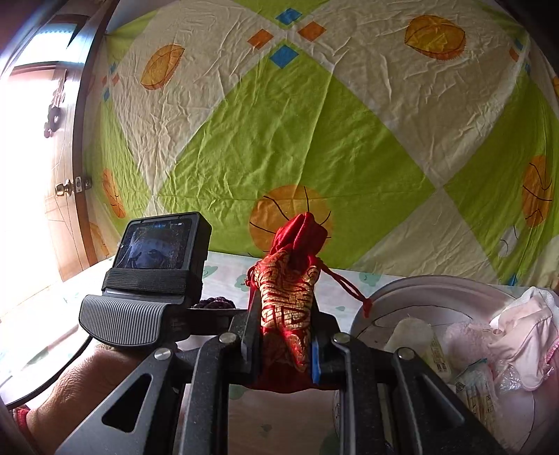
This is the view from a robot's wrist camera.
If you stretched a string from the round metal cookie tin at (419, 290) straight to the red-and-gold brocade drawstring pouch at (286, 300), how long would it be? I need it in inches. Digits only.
9.0
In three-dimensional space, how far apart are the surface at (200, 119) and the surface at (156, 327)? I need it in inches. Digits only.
14.7
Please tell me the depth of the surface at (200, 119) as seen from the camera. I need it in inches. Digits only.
13.1
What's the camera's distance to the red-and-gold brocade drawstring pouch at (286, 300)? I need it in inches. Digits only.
3.9
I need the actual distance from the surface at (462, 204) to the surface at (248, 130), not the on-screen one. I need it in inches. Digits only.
15.7
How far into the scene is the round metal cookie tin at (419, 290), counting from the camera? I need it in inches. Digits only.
9.3
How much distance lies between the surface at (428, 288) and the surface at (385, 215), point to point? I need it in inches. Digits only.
5.5
